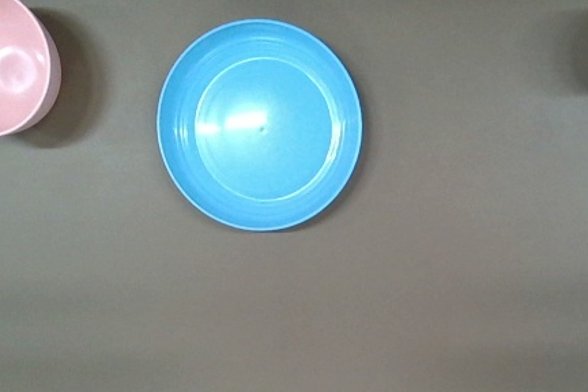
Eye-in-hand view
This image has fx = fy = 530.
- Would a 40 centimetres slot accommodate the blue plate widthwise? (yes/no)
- Yes
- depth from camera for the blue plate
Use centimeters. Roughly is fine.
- Approximately 52 centimetres
